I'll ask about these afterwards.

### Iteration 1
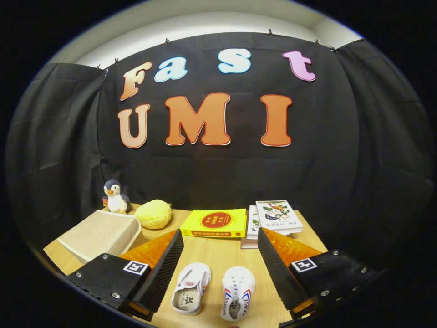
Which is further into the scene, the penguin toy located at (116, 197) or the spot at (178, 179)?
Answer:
The spot at (178, 179)
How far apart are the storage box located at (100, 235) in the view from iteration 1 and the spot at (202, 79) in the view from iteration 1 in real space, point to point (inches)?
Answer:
35.2 inches

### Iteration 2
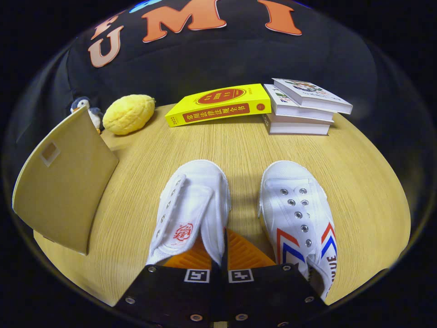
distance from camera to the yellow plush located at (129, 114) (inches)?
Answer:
13.4 inches
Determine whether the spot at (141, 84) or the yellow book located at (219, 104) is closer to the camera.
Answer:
The yellow book located at (219, 104)
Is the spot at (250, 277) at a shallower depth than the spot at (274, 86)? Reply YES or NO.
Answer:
YES
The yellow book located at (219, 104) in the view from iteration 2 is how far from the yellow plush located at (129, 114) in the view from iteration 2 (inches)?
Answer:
9.9 inches

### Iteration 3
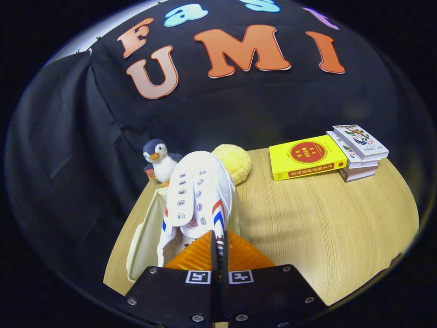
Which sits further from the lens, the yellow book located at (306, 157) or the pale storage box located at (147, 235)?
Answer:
The yellow book
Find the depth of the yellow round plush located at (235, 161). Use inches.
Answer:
18.1 inches
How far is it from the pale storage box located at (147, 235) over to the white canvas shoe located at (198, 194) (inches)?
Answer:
8.1 inches
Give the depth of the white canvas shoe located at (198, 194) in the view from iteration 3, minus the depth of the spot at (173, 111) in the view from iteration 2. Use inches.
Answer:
-8.3 inches

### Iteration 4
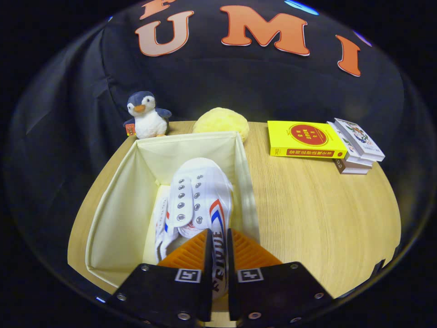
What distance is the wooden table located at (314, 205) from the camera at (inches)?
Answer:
11.8 inches
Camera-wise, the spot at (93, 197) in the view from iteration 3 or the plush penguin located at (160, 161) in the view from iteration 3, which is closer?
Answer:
The plush penguin located at (160, 161) in the view from iteration 3
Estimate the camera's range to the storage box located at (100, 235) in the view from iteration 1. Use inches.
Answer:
11.0 inches
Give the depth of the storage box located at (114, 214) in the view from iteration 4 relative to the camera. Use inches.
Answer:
6.8 inches
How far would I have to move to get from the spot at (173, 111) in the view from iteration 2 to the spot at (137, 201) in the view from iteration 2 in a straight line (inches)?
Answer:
11.1 inches
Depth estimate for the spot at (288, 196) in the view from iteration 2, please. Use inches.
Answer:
5.6 inches
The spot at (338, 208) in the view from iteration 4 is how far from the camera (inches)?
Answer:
11.0 inches
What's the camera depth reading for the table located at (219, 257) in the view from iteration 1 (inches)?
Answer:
15.9 inches
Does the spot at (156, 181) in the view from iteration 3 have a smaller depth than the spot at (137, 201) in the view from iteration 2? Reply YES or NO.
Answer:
NO
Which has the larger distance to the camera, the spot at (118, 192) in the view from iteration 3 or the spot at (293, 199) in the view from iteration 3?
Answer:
The spot at (118, 192) in the view from iteration 3
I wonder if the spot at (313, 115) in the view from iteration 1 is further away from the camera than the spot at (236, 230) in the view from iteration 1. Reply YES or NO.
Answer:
YES
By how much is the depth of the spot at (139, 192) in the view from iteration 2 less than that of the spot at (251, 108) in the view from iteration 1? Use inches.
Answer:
17.8 inches
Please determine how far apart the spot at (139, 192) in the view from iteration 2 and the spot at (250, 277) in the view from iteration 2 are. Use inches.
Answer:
9.0 inches
